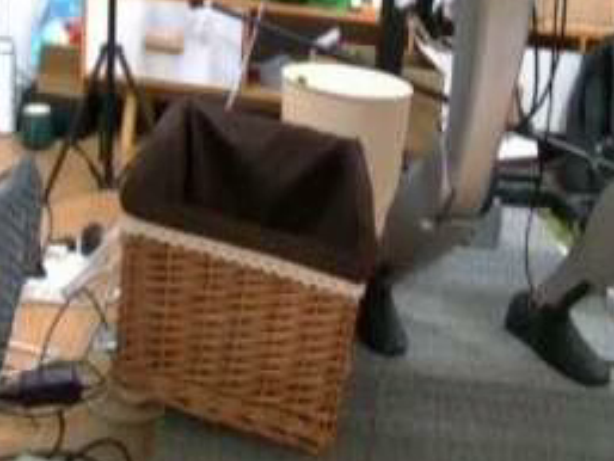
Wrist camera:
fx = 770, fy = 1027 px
<question>I need the length of the wicker basket at (x=232, y=335). In m, please.</question>
<answer>It's 0.291 meters long.</answer>
<question>what is distance of the wicker basket at (x=232, y=335) to the camera
In m, please.</question>
<answer>0.961 meters from the camera.</answer>
